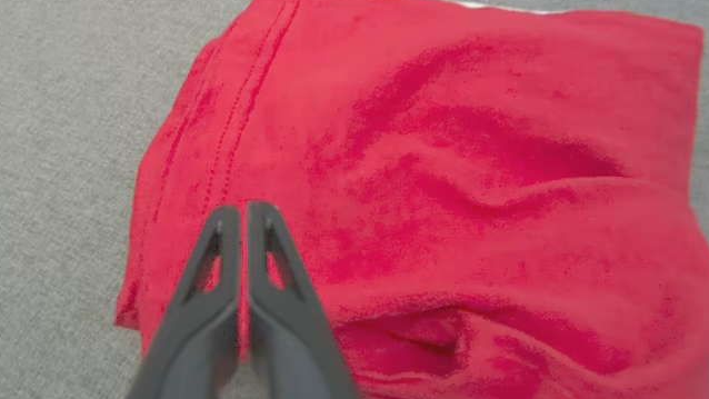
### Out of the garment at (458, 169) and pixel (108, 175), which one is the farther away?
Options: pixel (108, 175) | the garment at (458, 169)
pixel (108, 175)

